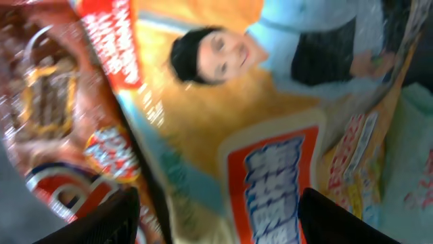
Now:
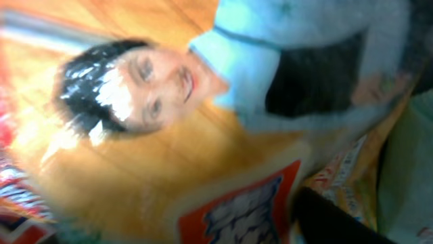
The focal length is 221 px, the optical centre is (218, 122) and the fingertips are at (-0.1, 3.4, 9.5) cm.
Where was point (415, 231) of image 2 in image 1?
[400, 197]
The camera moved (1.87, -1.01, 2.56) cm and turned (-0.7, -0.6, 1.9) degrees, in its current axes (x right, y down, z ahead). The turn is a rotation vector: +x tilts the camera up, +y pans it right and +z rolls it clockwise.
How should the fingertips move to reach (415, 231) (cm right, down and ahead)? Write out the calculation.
Same point in image 1: (400, 197)
Lens distortion: small
Without the rotation = (400, 197) rotated by (0.7, 0.6, -1.9) degrees = (406, 189)
Shift in y = 189 - 231 = -42 px
Pixels from centre = 189 - 122 = 67 px
Depth = (focal length · move down - pixels from centre · move ahead) / shift = (221 · (-1.01) - 67 · 2.56) / (-42) = (-223.21 - 171.52) / (-42) = -394.73 / (-42) = 9.4 cm
Right of the camera = (x - centre x) · depth / focal length = (415 - 218) · 9.4 / 221 = 8.4 cm
Down from the camera = (y - centre y) · depth / focal length = (231 - 122) · 9.4 / 221 = 4.6 cm
Offset = (right, down, depth) - fingertips = (8.4, 4.6, 9.4) - (-0.1, 3.4, 9.5) = (8.5, 1.2, -0.1) cm
Between the fingers? no
